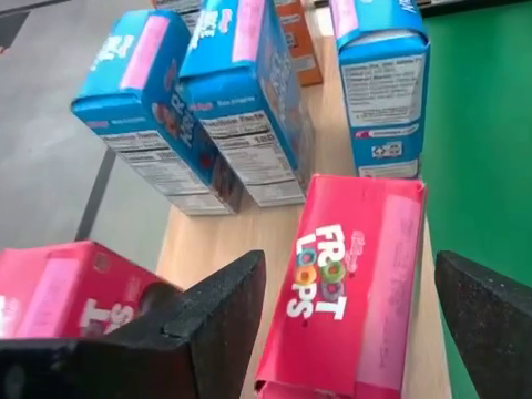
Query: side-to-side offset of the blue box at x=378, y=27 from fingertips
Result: 1.5 cm to the right
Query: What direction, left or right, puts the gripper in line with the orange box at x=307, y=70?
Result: Left
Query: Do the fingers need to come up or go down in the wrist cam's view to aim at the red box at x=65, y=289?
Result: Down
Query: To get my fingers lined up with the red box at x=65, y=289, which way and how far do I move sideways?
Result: 10.0 cm to the left
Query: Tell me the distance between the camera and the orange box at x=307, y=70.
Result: 30.6 cm
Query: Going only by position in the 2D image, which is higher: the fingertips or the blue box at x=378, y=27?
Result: The blue box at x=378, y=27
